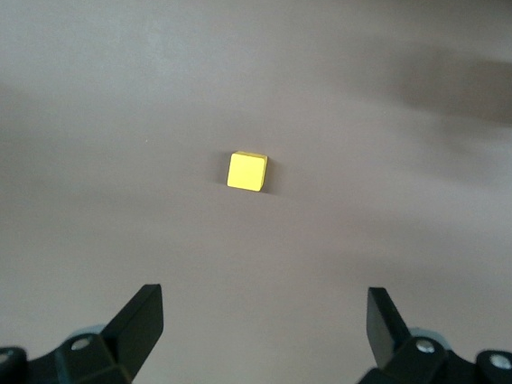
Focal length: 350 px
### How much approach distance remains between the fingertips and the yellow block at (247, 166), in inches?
14 inches or so.

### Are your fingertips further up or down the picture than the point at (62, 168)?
The fingertips are further down in the picture.

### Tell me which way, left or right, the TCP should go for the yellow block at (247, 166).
Left for the yellow block at (247, 166).

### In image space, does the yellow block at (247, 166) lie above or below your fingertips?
In the 2D image, the yellow block at (247, 166) is above the fingertips.

